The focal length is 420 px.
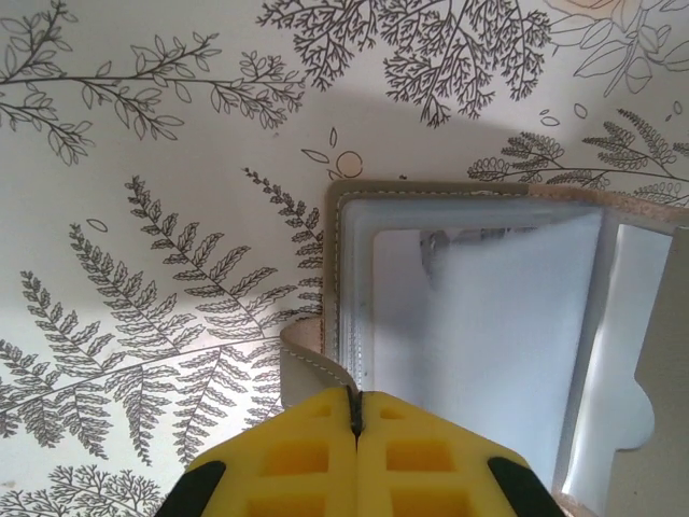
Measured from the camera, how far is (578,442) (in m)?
0.165

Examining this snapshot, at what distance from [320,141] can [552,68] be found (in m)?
0.070

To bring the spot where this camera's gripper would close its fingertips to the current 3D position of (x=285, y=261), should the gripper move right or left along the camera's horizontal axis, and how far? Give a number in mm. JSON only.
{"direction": "left", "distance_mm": 20}

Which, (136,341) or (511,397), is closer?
(136,341)

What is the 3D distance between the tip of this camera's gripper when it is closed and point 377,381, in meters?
0.043

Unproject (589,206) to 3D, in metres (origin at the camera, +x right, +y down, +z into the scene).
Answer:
(0.078, -0.017, 0.134)

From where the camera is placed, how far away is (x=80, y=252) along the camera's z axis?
0.358ft

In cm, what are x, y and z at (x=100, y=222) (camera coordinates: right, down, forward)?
(-6.4, -1.0, 10.8)

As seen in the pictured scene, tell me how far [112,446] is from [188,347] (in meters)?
0.041

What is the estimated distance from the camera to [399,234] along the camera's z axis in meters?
0.123

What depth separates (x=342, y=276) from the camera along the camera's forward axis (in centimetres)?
12.3

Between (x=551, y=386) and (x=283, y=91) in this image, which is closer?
(x=283, y=91)

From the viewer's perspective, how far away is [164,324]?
119mm

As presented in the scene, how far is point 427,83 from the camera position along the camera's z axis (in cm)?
11.4

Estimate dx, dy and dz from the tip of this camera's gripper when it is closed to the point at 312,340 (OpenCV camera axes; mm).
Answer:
(-13, -9, 34)

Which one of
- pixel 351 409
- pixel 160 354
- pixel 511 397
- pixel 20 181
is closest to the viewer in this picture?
pixel 351 409

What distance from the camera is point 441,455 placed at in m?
0.069

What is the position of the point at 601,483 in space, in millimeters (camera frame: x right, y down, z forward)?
(99, 88, 163)

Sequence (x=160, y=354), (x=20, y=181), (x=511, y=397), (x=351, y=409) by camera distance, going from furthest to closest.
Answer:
(x=511, y=397) → (x=160, y=354) → (x=20, y=181) → (x=351, y=409)

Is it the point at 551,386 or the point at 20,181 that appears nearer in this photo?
the point at 20,181

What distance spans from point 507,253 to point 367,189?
5.0 centimetres

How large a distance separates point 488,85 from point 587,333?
0.096m

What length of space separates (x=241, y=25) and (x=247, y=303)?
73mm

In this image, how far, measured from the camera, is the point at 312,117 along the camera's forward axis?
11.1cm

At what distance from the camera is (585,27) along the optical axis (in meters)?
0.117

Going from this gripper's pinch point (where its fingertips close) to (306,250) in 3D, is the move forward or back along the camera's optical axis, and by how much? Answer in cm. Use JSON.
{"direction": "forward", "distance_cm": 2.7}
